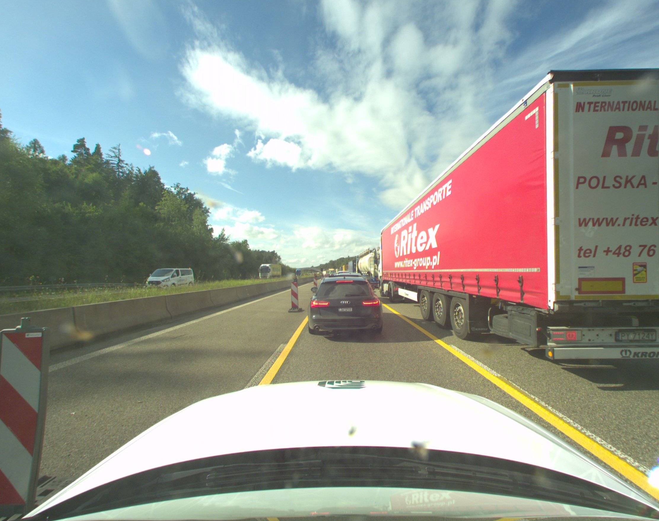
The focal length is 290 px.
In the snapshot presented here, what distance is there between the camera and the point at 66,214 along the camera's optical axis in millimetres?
34999

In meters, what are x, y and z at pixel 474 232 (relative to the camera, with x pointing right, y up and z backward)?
(2.81, 0.53, -5.49)

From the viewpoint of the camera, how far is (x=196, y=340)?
6.82 meters

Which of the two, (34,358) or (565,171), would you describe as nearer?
(565,171)

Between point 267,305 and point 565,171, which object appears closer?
point 565,171

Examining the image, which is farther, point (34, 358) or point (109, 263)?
point (109, 263)

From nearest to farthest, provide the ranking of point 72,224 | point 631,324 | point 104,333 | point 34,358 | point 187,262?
point 631,324 < point 34,358 < point 104,333 < point 72,224 < point 187,262

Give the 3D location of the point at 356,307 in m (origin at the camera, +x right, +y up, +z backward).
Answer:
(0.63, -1.06, -6.57)

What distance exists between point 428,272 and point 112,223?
141ft

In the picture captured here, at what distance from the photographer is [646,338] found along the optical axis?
140 inches

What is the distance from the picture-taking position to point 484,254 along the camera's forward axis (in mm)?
5105

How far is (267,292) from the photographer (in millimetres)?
23740

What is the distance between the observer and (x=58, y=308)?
698 centimetres

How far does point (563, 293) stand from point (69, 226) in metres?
45.8

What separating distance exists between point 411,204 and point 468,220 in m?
4.56

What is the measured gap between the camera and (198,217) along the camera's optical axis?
58.9 meters

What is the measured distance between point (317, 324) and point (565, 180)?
16.4 ft

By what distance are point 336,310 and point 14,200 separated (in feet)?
102

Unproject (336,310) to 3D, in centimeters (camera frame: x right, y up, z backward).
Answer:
(17, -113, -654)

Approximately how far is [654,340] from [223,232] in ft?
272

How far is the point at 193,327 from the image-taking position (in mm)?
8345

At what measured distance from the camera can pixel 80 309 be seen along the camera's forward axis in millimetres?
7019

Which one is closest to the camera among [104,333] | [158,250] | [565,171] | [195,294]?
[565,171]
